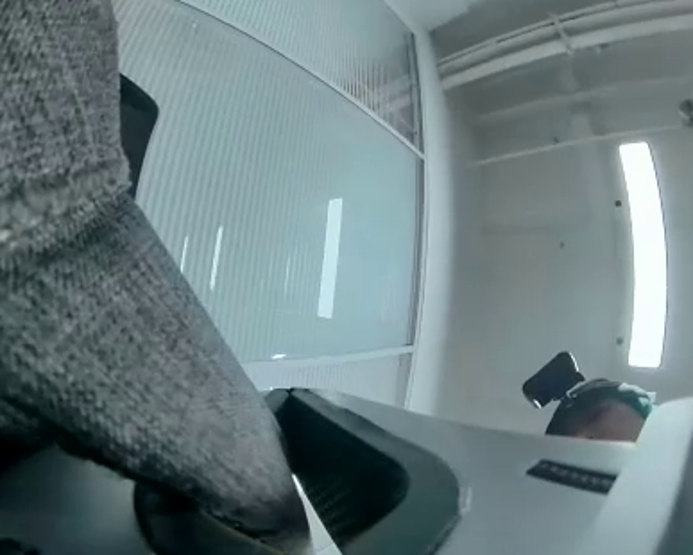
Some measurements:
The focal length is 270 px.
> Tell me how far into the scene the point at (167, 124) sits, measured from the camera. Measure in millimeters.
About 545 millimeters.
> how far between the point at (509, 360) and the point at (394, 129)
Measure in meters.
About 1.970 meters, straight-line.
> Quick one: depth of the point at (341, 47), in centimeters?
I'd say 101.1 centimeters.
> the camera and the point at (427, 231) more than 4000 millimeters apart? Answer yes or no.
No
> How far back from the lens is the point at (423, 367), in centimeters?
Somewhere near 162.0 centimeters.
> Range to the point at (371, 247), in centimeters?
Depth: 121.1 centimeters.
